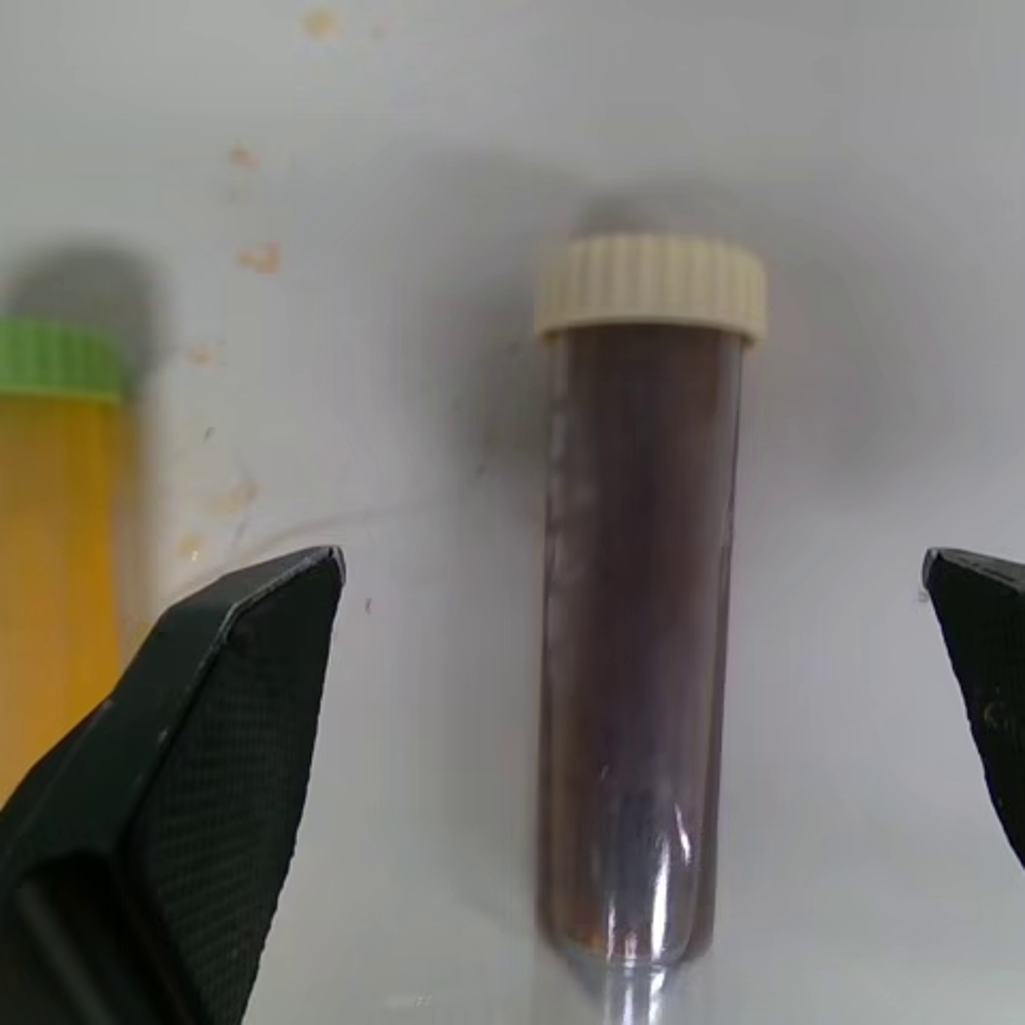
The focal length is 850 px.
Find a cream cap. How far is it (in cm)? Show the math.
Position in the image: (650, 285)
Edge pixels: (538, 283), (766, 290)
Size in the image = √((766 - 538)² + (290 - 283)²) = 228 px
True size ≈ 3.4 cm
Distance from the camera = focal length · true size / size in the image = 850 · 3.4 / 228 = 12.7 cm
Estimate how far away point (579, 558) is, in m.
0.121
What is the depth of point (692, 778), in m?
0.124
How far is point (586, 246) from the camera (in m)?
0.120
